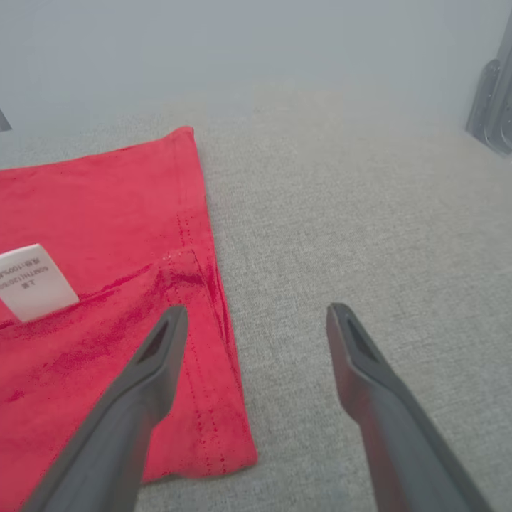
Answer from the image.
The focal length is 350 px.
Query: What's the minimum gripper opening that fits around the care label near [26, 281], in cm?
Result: 2.6 centimetres or so.
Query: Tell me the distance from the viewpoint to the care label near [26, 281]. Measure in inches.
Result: I'd estimate 5.6 inches.
